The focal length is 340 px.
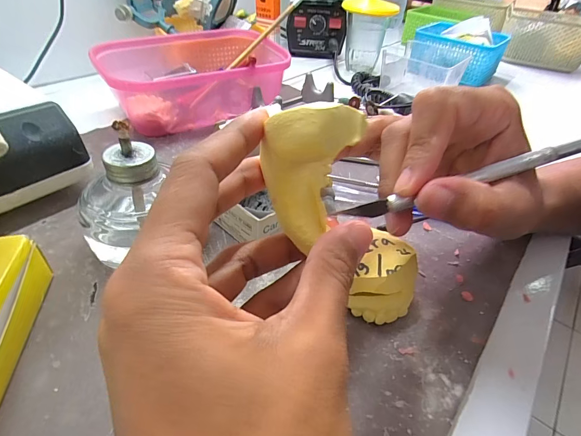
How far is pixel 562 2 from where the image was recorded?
39.31 inches

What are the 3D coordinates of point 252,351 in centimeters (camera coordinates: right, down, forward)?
(-1.0, 3.6, 9.0)

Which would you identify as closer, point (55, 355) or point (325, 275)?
point (325, 275)

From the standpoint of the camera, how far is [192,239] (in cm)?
10.0

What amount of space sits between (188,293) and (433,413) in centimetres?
14.4

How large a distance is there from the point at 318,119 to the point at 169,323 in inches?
2.85

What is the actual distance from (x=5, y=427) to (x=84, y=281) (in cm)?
8.0

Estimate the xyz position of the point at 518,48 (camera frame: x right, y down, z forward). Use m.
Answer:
(0.438, -0.324, 0.632)

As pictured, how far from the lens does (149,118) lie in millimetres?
335

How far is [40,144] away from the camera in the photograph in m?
0.237

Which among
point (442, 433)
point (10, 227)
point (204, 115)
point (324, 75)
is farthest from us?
point (324, 75)

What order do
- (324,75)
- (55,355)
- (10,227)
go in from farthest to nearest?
1. (324,75)
2. (10,227)
3. (55,355)

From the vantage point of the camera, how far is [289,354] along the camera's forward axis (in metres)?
0.092

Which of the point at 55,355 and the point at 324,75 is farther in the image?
the point at 324,75

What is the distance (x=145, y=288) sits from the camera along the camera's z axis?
0.291 ft

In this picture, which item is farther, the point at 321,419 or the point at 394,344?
the point at 394,344

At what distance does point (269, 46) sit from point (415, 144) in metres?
0.326

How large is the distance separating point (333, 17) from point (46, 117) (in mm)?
479

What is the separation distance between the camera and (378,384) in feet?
0.570

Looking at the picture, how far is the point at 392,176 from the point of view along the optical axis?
158mm

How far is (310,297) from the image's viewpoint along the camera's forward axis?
0.110m

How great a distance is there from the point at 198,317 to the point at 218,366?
0.044 feet

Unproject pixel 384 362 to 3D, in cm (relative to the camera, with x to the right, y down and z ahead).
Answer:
(5.2, 7.9, 18.3)
